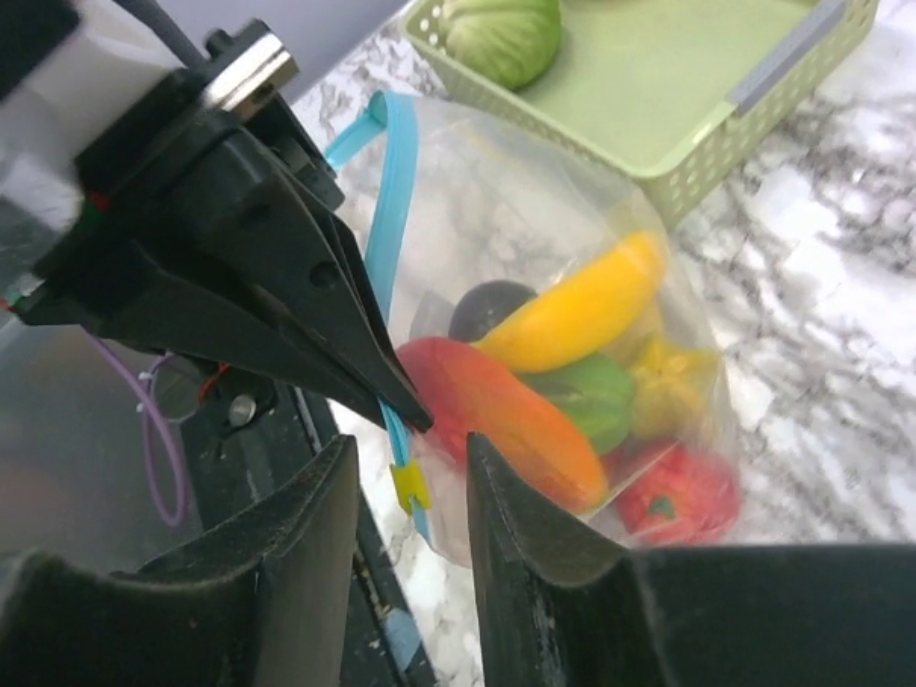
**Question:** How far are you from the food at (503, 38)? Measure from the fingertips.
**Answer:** Distance is 41.8 centimeters.

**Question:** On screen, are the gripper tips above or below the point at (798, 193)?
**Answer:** In the shot, the gripper tips are below the point at (798, 193).

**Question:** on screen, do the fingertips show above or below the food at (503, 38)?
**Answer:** The fingertips appear below the food at (503, 38) in the photo.

